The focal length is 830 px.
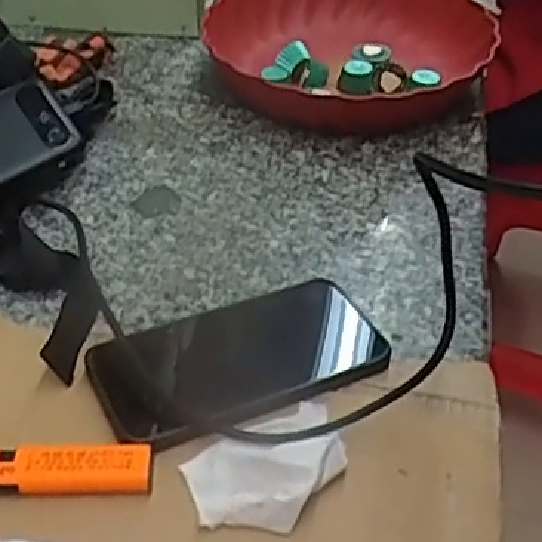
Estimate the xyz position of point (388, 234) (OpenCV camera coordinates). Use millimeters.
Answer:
(81, -25, 581)

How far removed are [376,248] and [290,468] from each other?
215 mm

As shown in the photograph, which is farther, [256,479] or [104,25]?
[104,25]

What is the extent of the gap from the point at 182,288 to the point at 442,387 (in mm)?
175

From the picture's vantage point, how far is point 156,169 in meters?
0.637

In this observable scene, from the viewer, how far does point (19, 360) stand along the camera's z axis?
1.567ft

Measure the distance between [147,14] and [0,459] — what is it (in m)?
0.532

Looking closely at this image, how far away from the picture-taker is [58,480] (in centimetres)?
39.8

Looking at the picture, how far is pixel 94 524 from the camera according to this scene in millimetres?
396

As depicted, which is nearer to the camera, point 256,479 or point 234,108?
point 256,479

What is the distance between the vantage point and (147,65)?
2.510 feet

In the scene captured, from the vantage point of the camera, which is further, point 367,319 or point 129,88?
point 129,88

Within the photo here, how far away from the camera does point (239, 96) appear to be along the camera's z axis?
2.291 feet

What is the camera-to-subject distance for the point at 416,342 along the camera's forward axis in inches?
19.78

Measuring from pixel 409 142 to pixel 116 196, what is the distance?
0.237 meters

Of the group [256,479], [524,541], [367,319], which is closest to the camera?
[256,479]

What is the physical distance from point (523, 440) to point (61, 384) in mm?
1075

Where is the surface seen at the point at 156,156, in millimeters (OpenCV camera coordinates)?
(-91, -91, 652)

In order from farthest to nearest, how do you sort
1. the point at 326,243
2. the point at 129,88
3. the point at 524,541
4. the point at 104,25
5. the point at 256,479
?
the point at 524,541 → the point at 104,25 → the point at 129,88 → the point at 326,243 → the point at 256,479

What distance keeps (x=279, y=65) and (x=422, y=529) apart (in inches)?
17.83

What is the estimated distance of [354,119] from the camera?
0.654 meters

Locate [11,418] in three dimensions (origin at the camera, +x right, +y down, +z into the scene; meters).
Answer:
(-0.144, 0.081, 0.449)

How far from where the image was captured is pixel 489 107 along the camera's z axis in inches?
41.04
